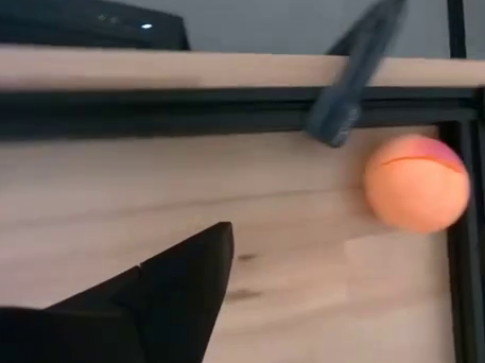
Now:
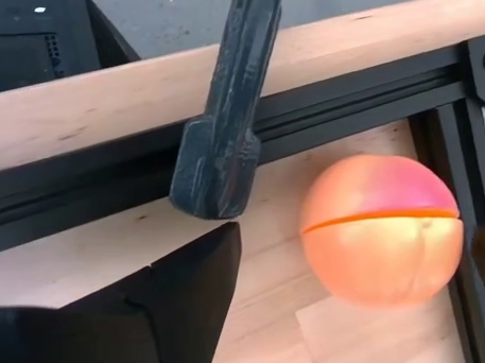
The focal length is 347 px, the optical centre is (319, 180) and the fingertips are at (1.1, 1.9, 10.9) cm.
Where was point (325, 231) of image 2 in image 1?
[389, 166]
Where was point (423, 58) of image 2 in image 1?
[456, 89]
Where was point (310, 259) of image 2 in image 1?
[371, 189]
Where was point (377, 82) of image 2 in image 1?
[427, 96]
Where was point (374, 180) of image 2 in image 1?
[419, 146]
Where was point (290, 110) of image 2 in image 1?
[378, 98]
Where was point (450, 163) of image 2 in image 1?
[463, 159]
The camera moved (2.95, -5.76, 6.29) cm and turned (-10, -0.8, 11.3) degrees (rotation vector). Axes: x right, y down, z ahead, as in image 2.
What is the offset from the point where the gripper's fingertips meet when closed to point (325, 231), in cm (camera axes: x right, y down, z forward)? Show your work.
In image 1: (389, 166)
Lens distortion: small
With the camera's turn undone = (389, 166) rotated by (10, 0.8, -11.3) degrees = (386, 90)
Parallax in y = 90 - 231 = -141 px
Pixels from centre = 90 - 180 = -90 px
Depth = (focal length * move down - pixels from centre * move ahead) / parallax = (347 * (-5.76) - (-90) * 6.29) / (-141) = (-1998.72 - (-566.1)) / (-141) = -1432.62 / (-141) = 10.2 cm
Right of the camera = (x - centre x) * depth / focal length = (325 - 319) * 10.2 / 347 = 0.2 cm
Down from the camera = (y - centre y) * depth / focal length = (231 - 180) * 10.2 / 347 = 1.5 cm
From the fingertips = (right, down, depth) - fingertips = (0.2, 1.5, 10.2) - (1.1, 1.9, 10.9) = (-0.9, -0.4, -0.7) cm
If I closed now, would that point be between the fingertips? yes
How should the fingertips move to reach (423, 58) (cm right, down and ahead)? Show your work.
In image 1: (456, 89)
Lens distortion: small
With the camera's turn undone = (456, 89) rotated by (10, 0.8, -11.3) degrees = (443, -8)
Parallax in y = -8 - 58 = -66 px
Pixels from centre = -8 - 180 = -188 px
Depth = (focal length * move down - pixels from centre * move ahead) / parallax = (347 * (-5.76) - (-188) * 6.29) / (-66) = (-1998.72 - (-1182.52)) / (-66) = -816.2 / (-66) = 12.4 cm
Right of the camera = (x - centre x) * depth / focal length = (423 - 319) * 12.4 / 347 = 3.7 cm
Down from the camera = (y - centre y) * depth / focal length = (58 - 180) * 12.4 / 347 = -4.4 cm
From the fingertips = (right, down, depth) - fingertips = (3.7, -4.4, 12.4) - (1.1, 1.9, 10.9) = (2.6, -6.3, 1.5) cm
If I closed now, would that point be between the fingertips? no
